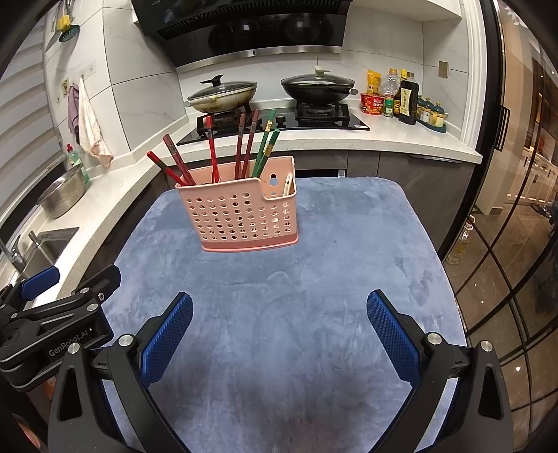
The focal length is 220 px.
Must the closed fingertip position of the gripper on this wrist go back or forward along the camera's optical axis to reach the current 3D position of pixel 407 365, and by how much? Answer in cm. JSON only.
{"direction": "back", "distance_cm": 6.4}

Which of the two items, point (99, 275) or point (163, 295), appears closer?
point (99, 275)

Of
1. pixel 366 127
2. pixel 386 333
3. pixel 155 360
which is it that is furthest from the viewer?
pixel 366 127

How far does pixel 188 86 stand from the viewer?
3.156 feet

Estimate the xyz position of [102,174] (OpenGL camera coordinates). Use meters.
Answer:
(-0.812, 0.275, -0.707)

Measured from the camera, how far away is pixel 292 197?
33.0 cm

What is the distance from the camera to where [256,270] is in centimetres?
35.9

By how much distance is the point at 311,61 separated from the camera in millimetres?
872

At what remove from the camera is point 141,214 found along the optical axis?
59.7 centimetres

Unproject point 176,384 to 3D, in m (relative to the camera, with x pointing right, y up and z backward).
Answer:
(-0.146, -0.211, -0.223)

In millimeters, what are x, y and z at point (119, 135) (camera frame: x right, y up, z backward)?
(-629, 389, -605)

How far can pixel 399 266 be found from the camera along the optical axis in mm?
334

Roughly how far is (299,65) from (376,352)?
4.094 ft

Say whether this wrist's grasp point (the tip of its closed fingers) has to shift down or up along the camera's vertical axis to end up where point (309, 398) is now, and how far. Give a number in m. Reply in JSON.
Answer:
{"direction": "down", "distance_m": 0.166}

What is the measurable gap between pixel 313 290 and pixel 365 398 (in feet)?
0.597

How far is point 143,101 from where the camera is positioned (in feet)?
2.213

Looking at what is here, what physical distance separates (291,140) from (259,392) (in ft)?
2.169

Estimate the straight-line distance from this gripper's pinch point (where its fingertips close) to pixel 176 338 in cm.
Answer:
6.8

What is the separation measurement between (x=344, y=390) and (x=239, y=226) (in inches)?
11.59

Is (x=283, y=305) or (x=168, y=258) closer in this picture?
(x=283, y=305)

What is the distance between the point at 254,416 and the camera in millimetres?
195

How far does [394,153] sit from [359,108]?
0.532 meters

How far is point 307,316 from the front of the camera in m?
0.293

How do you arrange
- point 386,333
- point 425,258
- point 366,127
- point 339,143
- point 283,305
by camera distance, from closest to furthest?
point 386,333
point 283,305
point 425,258
point 339,143
point 366,127

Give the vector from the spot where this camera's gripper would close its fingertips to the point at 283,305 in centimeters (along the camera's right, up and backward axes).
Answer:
(0.3, -6.9, -18.0)

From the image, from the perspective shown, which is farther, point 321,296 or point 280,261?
point 280,261

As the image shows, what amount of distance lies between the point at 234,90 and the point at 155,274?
0.738m
